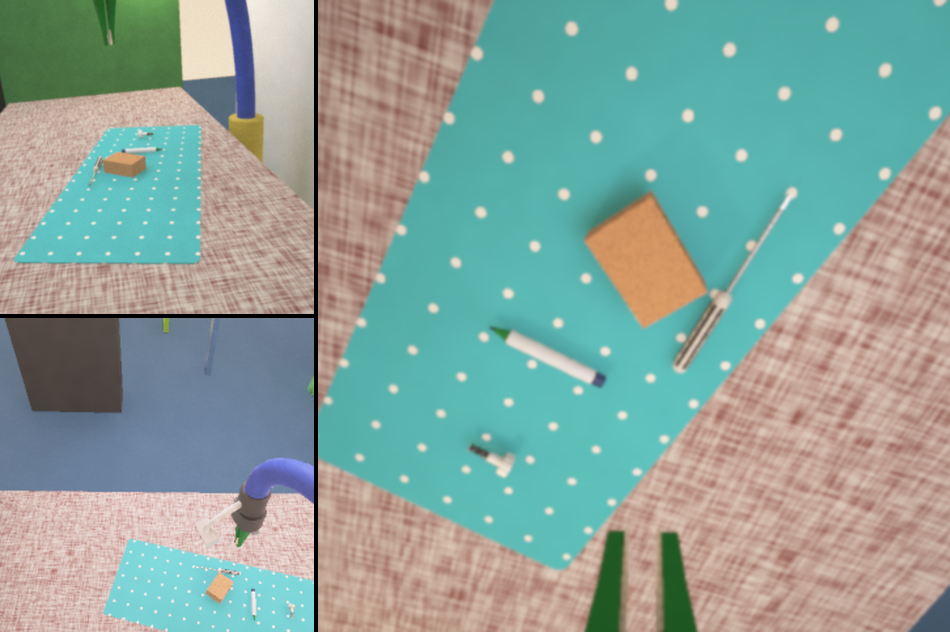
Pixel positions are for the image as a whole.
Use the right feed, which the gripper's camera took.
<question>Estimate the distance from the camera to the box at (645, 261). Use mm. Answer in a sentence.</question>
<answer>In camera coordinates, the box at (645, 261) has a depth of 316 millimetres.</answer>
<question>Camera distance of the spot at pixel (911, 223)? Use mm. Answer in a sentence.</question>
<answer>The spot at pixel (911, 223) appears at a camera distance of 330 millimetres.</answer>
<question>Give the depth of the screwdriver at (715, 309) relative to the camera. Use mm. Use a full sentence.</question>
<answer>The camera's distance to the screwdriver at (715, 309) comes out to 343 millimetres.</answer>
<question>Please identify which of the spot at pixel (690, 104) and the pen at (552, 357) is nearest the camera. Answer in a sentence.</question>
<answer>Of the spot at pixel (690, 104) and the pen at (552, 357), the lower depth value goes to the spot at pixel (690, 104).</answer>
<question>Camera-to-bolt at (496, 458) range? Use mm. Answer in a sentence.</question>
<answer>Along the camera's viewing axis, the bolt at (496, 458) is 397 millimetres out.</answer>
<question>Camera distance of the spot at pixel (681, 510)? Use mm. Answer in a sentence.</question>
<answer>The spot at pixel (681, 510) lies at roughly 427 millimetres from the camera.</answer>
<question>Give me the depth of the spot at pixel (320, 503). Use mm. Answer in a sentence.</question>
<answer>The camera sees the spot at pixel (320, 503) at a depth of 441 millimetres.</answer>
